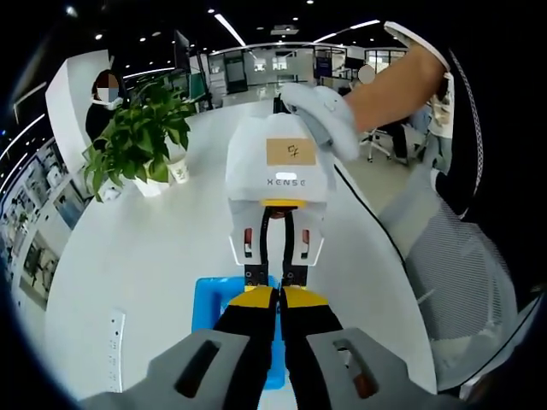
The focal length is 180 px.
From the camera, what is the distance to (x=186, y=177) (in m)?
0.536

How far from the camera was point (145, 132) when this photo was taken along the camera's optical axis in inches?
12.17

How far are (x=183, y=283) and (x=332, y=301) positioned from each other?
0.895 ft

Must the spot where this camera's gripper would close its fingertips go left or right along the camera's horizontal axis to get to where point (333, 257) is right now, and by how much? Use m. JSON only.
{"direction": "right", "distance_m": 0.101}

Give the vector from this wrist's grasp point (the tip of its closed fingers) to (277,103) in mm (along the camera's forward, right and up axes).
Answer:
(11, -4, 140)

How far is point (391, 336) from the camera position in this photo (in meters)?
0.188

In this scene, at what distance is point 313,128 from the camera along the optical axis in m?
0.097

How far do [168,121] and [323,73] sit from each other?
553.4 centimetres

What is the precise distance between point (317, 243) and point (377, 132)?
2.100 meters

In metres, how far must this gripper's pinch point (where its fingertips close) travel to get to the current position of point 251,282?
0.052

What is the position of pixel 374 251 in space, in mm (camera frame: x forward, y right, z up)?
(312, 192, -88)

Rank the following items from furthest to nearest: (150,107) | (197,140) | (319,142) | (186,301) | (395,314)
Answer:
(197,140), (150,107), (186,301), (395,314), (319,142)

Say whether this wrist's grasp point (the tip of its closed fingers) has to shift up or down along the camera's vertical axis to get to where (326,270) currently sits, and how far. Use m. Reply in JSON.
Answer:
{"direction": "down", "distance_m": 0.054}

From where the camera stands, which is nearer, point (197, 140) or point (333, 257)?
point (333, 257)

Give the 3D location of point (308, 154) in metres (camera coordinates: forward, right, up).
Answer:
(0.091, 0.016, 0.028)

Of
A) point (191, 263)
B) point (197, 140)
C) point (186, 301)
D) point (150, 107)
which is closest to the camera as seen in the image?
point (186, 301)

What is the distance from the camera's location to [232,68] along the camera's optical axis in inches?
160.35

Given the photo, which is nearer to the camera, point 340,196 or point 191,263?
point 191,263

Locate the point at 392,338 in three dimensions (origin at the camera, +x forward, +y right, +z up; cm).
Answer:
(18.5, 18.4, -21.1)

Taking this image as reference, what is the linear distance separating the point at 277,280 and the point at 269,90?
5.258m

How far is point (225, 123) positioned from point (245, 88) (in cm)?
469.7

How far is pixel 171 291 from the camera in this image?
0.905 feet

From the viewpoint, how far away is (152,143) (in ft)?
1.042

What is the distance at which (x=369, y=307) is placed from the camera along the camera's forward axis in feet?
0.771

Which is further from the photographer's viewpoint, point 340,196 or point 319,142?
point 340,196

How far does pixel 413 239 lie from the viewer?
11.30 inches

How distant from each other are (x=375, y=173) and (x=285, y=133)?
1959mm
